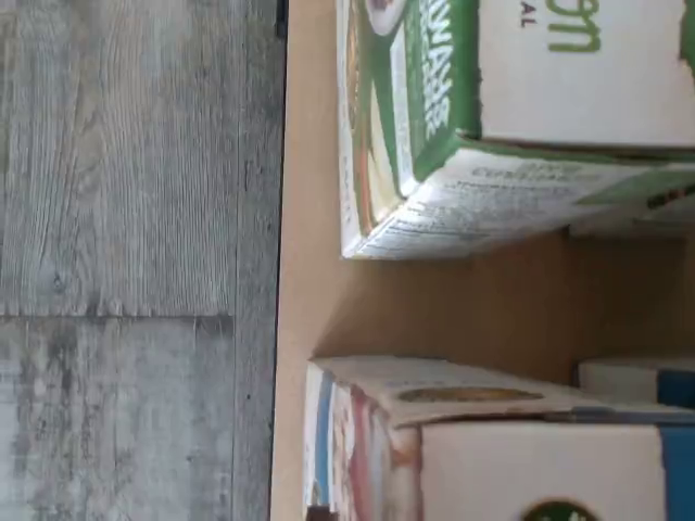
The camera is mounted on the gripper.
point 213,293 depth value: 38.8 cm.
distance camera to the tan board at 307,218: 31.6 cm.
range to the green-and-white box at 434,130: 12.6 cm.
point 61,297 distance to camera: 37.9 cm.
